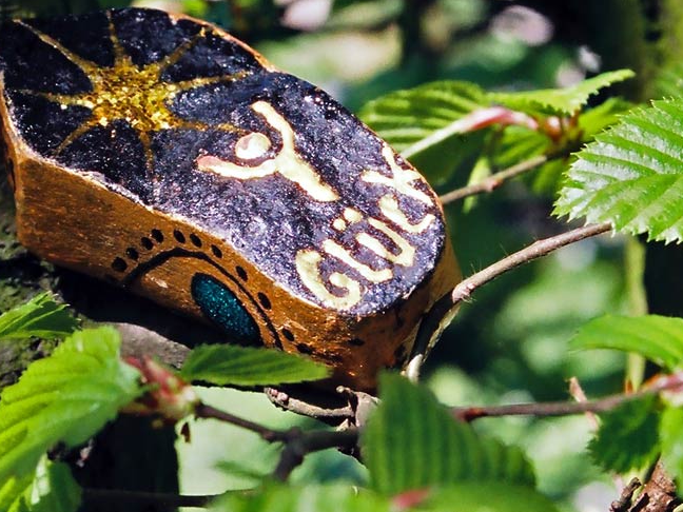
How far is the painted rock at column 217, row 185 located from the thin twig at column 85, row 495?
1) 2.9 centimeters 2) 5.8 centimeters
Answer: 2
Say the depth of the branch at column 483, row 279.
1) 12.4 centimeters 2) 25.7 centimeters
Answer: 2
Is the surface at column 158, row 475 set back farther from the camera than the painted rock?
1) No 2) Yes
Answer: 2
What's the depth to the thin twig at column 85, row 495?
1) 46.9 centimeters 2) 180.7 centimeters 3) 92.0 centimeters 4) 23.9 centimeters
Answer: 4
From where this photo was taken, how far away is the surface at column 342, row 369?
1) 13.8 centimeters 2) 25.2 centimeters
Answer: 2
